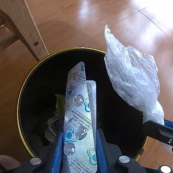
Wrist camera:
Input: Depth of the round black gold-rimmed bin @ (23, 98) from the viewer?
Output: about 0.228 meters
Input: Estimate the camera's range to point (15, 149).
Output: about 0.397 meters
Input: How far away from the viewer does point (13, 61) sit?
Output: about 0.520 meters
